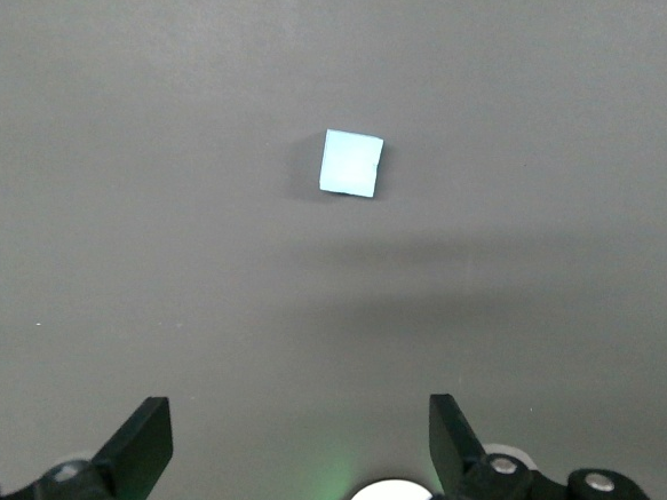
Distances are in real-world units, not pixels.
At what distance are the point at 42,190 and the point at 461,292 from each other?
0.535 meters

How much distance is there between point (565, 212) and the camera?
549 mm

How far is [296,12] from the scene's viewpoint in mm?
485

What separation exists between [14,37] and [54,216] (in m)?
0.201

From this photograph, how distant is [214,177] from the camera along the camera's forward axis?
1.741 ft

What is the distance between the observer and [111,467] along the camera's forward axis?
0.370ft

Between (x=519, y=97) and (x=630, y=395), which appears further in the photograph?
(x=630, y=395)

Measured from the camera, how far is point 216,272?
0.562m

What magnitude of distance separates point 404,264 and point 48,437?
561mm

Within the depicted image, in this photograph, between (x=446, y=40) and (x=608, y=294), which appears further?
(x=608, y=294)

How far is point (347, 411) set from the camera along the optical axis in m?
0.620

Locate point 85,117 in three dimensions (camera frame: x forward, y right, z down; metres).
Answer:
(0.509, -0.288, -0.154)

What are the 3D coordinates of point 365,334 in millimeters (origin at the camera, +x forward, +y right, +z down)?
(589, 42, 113)

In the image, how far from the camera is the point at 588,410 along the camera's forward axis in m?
0.626

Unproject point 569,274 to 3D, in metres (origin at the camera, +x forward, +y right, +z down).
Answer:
(0.571, 0.304, 0.031)

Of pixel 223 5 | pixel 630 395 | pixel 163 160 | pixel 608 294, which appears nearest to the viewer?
pixel 223 5

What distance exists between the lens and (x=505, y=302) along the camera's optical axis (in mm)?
580

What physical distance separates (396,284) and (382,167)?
0.149 meters

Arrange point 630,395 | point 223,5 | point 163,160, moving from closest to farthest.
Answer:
point 223,5
point 163,160
point 630,395

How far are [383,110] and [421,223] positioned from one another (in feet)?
0.469

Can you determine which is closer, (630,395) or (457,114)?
(457,114)

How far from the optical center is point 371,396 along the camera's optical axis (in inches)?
24.19

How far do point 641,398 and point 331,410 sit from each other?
0.439 m
